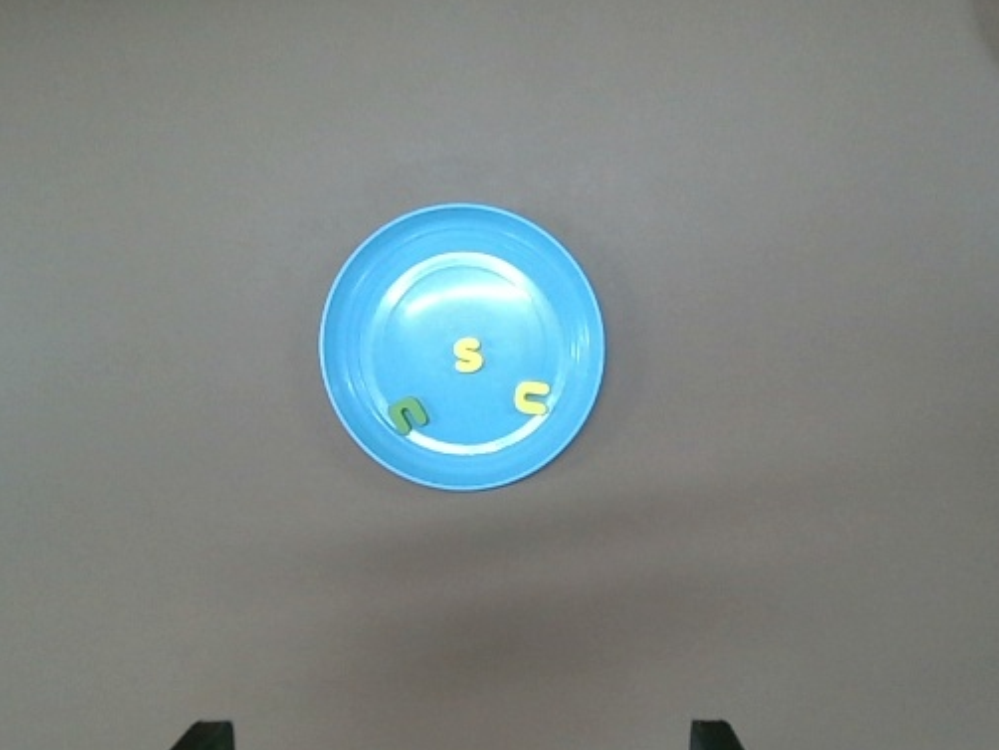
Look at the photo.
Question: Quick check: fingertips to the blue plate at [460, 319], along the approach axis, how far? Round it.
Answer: 0.40 meters

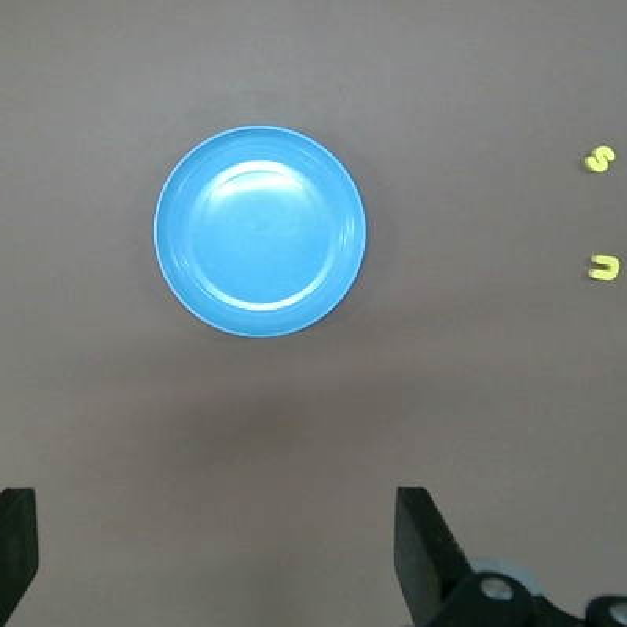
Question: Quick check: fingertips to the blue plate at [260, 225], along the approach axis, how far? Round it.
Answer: 0.43 meters

